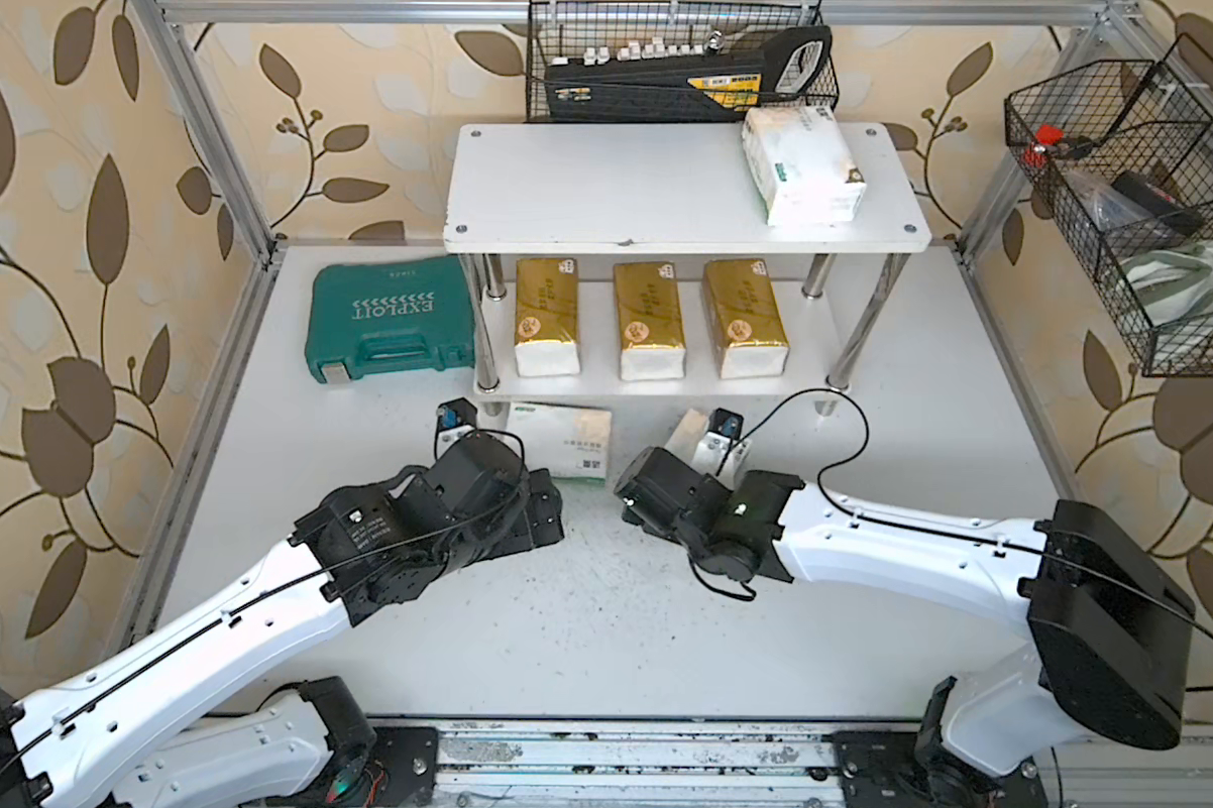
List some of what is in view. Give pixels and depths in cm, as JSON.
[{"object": "gold tissue pack", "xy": [750, 336], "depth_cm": 93.3}, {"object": "aluminium base rail", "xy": [506, 797], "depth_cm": 74.0}, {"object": "green plastic tool case", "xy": [395, 315], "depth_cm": 107.0}, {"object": "aluminium cage frame", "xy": [190, 20], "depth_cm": 96.6}, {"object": "black yellow tool box", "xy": [709, 77], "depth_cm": 82.7}, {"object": "white two-tier shelf", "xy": [603, 197], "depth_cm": 79.6}]
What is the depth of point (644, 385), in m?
0.982
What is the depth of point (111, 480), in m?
0.882
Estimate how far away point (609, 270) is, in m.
1.032
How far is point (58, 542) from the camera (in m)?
0.795
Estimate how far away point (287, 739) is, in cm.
60.8
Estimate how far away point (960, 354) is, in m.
1.090
